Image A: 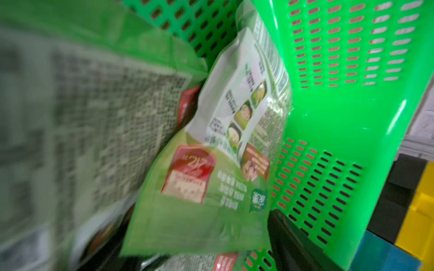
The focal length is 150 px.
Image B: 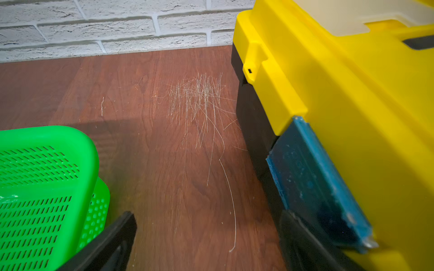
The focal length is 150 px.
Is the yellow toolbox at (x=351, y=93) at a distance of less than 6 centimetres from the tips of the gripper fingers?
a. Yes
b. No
b
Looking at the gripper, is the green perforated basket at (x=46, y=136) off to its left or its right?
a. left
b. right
a
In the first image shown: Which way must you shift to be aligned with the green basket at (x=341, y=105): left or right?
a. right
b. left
a
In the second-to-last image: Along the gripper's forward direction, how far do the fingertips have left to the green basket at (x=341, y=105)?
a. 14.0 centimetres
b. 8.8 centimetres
b
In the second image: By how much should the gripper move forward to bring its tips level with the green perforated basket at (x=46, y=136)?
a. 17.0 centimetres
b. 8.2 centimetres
b
